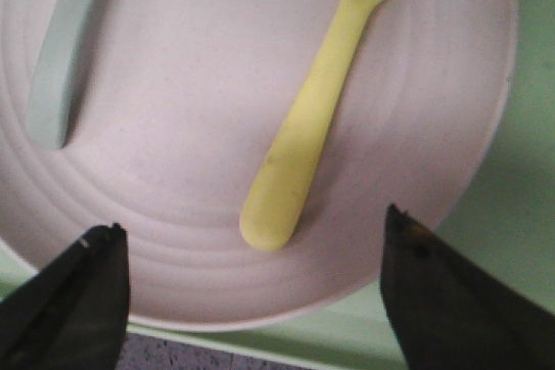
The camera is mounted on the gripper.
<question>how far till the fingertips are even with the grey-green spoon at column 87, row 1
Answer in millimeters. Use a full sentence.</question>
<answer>The approach-axis offset between the TCP and the grey-green spoon at column 87, row 1 is 121 millimeters.</answer>
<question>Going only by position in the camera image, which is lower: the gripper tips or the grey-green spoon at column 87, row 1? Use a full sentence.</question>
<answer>The gripper tips are lower in the camera image.</answer>
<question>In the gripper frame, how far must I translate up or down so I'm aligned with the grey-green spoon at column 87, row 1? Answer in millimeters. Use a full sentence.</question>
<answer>For the arm to point straight at the grey-green spoon at column 87, row 1, its up/down shift in the tool frame is 43 millimeters up.</answer>
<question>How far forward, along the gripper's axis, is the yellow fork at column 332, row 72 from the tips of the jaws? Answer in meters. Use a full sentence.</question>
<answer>Depth-wise, along the approach, the yellow fork at column 332, row 72 lies in front of the fingers by 0.099 meters.</answer>
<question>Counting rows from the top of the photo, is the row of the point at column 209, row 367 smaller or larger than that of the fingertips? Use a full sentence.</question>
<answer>The row number is larger for the point at column 209, row 367.</answer>
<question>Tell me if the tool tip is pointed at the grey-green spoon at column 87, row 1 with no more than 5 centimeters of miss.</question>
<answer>No.</answer>
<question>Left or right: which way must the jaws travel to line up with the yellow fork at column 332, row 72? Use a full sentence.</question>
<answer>With respect to the fingers, the yellow fork at column 332, row 72 is located on the right.</answer>
